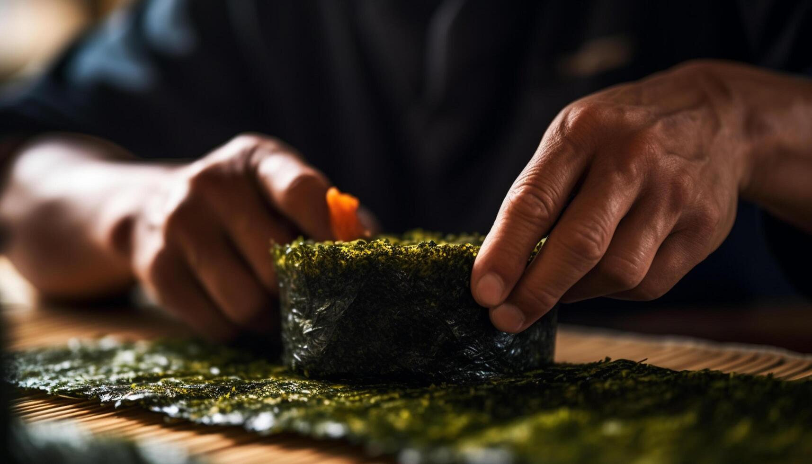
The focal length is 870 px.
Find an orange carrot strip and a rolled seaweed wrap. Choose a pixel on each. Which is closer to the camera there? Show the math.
Orange carrot strip: pixel (344, 215), depth ≈ 30.1 cm
Rolled seaweed wrap: pixel (397, 311), depth ≈ 26.3 cm
Compare the depths: 26.3 < 30.1
Closer: rolled seaweed wrap
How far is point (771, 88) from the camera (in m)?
0.335
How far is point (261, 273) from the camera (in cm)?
34.0
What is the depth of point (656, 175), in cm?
26.8
